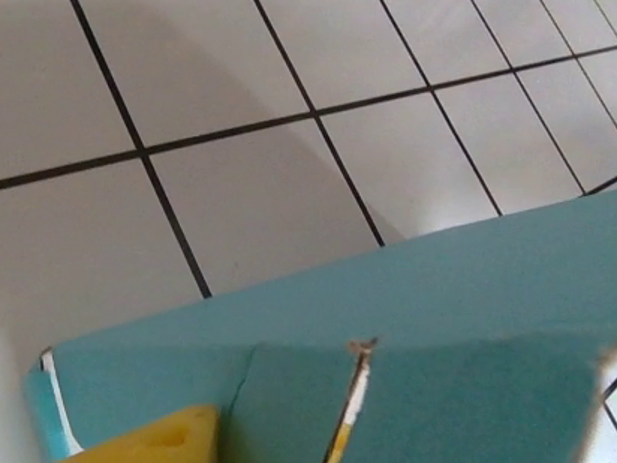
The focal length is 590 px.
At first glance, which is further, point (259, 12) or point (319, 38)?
point (319, 38)

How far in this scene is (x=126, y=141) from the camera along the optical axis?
23.2 cm

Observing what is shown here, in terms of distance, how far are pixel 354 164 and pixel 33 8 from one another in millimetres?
164

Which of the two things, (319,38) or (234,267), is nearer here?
(234,267)

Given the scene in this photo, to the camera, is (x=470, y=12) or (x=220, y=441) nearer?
(x=220, y=441)

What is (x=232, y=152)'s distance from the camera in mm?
261

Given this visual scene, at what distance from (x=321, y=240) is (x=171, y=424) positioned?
0.629 feet

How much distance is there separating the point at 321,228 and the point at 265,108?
0.06 meters

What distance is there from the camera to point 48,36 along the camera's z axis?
0.747 feet

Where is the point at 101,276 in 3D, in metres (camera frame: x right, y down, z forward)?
(-0.074, 0.016, 0.206)

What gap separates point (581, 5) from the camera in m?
0.55

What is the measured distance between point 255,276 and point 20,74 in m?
0.12

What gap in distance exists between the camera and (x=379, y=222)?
298 millimetres

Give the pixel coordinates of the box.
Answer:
(487,312)

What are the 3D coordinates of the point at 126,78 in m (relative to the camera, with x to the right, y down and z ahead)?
(-0.077, -0.064, 0.242)

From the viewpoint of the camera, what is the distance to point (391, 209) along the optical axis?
306mm

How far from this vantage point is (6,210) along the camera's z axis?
0.19m

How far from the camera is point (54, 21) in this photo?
23.2cm
